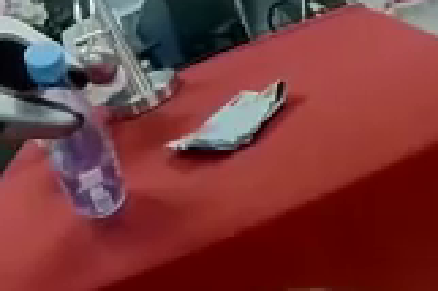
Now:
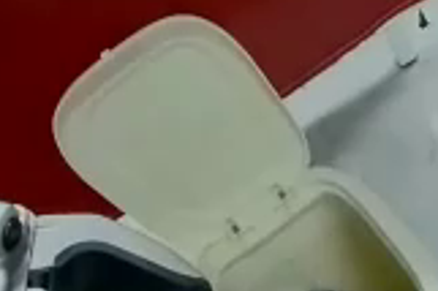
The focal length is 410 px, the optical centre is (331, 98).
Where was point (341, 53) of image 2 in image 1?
out of view
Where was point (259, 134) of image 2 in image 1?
out of view
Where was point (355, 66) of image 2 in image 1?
hidden
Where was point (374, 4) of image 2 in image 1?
out of view
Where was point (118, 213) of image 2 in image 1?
out of view
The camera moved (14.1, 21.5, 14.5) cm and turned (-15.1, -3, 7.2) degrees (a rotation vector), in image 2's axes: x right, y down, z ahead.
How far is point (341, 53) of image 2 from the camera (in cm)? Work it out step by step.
Match in image 1: out of view, so can't triangulate
Depth ≈ 39.4 cm
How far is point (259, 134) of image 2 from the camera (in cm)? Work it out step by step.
Match in image 1: out of view, so can't triangulate
Depth ≈ 40.4 cm
